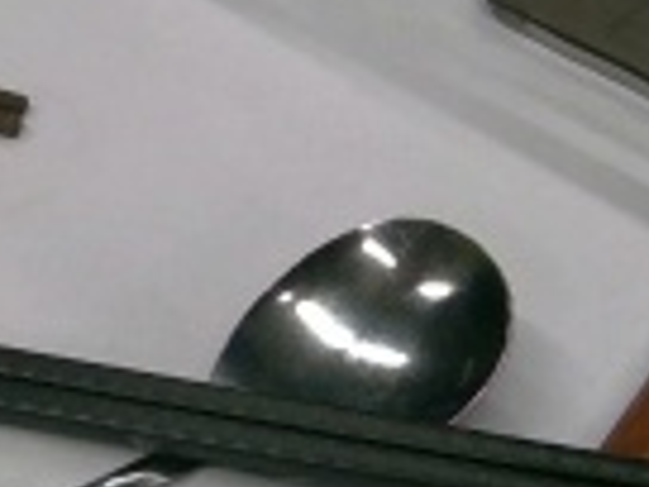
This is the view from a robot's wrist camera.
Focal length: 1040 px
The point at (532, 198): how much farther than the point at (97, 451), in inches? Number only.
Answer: 1.7
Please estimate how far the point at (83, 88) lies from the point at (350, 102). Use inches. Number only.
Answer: 2.2
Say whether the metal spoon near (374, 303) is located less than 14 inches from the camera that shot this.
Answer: Yes
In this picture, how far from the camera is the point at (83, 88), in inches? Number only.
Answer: 8.6
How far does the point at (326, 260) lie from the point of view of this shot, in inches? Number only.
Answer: 6.7
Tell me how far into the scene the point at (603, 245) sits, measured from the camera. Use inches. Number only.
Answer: 7.8
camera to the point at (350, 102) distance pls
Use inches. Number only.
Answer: 8.6
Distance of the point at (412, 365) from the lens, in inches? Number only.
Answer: 6.3
